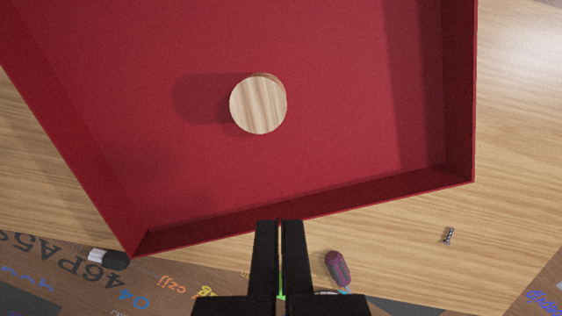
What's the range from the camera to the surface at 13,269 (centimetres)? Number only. 29.9
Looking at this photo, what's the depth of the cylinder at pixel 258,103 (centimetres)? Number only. 17.8
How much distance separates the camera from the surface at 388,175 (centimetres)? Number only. 24.2
